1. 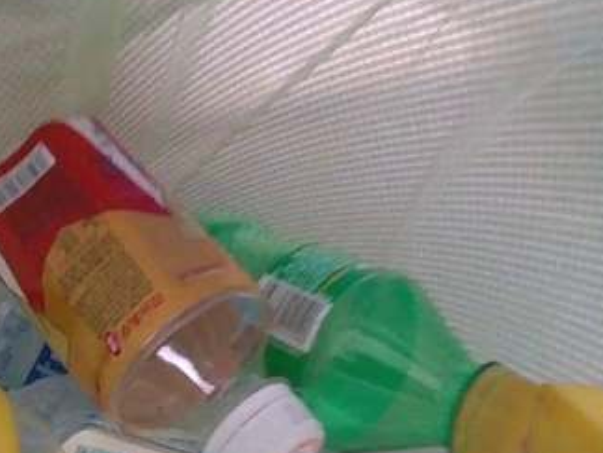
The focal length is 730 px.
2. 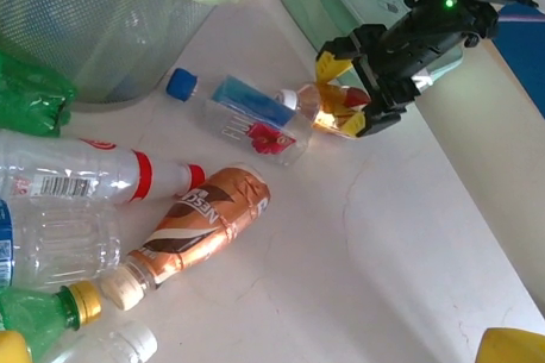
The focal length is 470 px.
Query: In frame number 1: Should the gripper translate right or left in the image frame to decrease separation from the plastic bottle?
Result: Left.
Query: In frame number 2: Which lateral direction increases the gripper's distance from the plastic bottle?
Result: Right.
